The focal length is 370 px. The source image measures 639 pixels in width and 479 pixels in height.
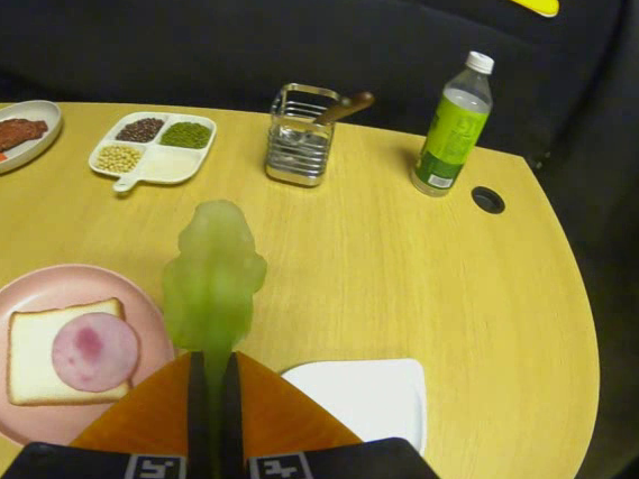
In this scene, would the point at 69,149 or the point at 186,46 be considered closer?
the point at 69,149

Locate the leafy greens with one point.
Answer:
[213,275]

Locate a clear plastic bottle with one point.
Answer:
(454,129)

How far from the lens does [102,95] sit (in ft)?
1.85

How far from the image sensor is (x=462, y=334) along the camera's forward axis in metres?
0.36

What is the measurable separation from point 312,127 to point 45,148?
16.37 inches

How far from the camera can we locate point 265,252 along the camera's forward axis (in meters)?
0.39

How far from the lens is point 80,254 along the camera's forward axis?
1.105ft

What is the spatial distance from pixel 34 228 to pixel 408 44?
64.2 cm

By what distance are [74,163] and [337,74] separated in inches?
18.03

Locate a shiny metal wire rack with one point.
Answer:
(299, 138)

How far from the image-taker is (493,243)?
0.46 m

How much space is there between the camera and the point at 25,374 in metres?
0.21

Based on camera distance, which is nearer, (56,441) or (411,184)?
(56,441)

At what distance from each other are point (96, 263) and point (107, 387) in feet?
0.55

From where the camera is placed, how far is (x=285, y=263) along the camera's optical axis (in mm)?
385

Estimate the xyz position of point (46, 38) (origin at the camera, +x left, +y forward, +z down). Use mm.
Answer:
(470, 434, -426)

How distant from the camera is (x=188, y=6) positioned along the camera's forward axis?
0.44m

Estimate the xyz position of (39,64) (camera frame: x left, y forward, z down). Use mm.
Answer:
(515, 478, -391)

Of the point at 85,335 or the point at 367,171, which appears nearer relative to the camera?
the point at 85,335
